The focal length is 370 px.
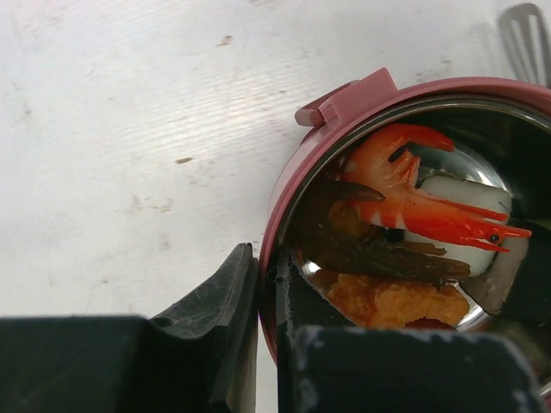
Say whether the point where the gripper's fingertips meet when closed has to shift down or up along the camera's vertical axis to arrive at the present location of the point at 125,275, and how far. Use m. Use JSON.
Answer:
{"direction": "down", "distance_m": 0.039}

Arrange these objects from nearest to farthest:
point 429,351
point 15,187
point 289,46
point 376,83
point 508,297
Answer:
point 429,351, point 376,83, point 508,297, point 289,46, point 15,187

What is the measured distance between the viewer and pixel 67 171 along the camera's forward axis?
294 mm

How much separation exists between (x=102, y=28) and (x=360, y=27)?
186mm

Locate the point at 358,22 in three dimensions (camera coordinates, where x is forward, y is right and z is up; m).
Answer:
(0.263, 0.059, 0.130)

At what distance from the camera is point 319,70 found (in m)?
0.271

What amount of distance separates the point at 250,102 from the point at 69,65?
0.450ft

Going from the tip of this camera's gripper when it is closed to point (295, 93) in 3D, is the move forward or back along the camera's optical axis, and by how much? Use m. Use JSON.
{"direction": "forward", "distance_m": 0.126}

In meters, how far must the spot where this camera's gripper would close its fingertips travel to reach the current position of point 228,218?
0.152

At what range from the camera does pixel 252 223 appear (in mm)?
297

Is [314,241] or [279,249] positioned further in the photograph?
[314,241]

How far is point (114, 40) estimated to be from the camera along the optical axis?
0.272 m

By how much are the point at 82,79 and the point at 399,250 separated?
0.849 ft

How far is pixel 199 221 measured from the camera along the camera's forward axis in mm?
298

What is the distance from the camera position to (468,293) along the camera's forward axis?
158 mm

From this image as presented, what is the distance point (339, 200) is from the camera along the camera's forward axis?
15.7 cm

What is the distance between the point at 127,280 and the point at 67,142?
120 mm

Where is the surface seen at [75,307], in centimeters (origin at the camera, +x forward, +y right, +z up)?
(31.9, -17.2, -8.7)

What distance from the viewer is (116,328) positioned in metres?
0.033

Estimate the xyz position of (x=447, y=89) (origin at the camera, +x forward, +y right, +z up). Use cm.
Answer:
(12.0, 5.6, 3.8)

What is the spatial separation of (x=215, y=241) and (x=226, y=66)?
13.4 cm

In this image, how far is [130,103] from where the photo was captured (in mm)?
281

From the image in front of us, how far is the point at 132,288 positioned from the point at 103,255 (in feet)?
0.119

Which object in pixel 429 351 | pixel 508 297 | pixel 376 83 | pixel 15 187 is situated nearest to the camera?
pixel 429 351

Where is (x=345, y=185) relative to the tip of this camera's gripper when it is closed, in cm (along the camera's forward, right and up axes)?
(0.6, 3.2, 2.7)

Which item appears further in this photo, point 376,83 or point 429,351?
point 376,83

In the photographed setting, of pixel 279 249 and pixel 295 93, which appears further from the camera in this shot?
pixel 295 93
